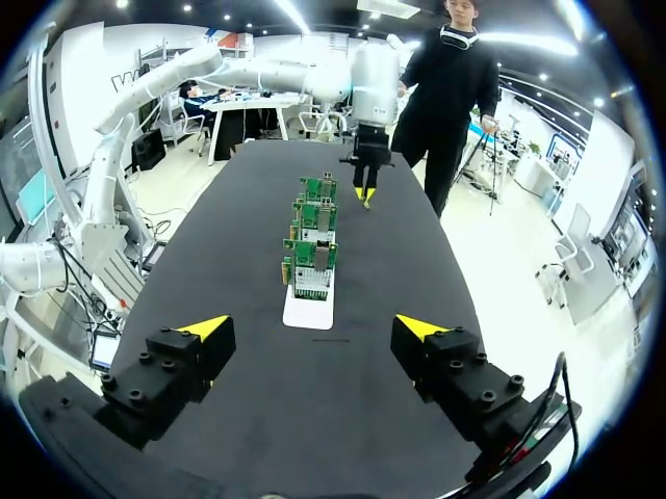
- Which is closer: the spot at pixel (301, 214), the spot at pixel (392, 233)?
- The spot at pixel (301, 214)
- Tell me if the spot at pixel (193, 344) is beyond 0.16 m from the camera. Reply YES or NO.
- NO
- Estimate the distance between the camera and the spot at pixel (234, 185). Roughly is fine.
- 0.60 m
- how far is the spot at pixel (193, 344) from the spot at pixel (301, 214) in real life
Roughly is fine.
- 0.26 m
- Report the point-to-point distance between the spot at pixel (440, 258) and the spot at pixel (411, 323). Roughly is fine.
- 0.42 m
